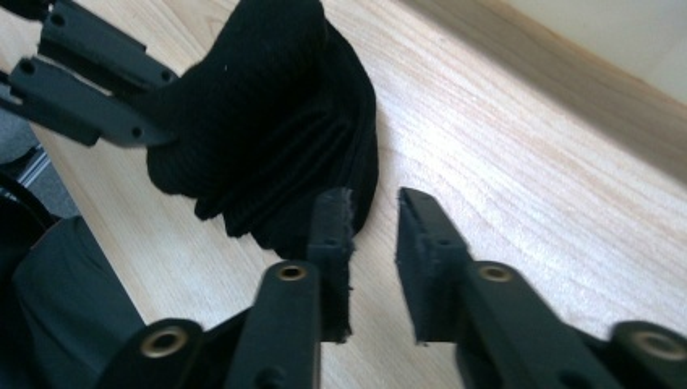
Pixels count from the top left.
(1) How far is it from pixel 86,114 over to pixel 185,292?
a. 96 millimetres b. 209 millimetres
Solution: a
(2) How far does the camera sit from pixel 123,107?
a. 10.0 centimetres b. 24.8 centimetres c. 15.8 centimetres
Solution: a
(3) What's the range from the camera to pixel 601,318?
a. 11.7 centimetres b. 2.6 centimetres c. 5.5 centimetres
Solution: a
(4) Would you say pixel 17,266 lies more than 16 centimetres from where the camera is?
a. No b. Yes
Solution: b
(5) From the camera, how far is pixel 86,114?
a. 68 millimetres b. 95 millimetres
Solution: b
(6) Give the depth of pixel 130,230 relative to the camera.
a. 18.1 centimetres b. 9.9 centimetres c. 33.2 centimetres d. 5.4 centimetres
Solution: a
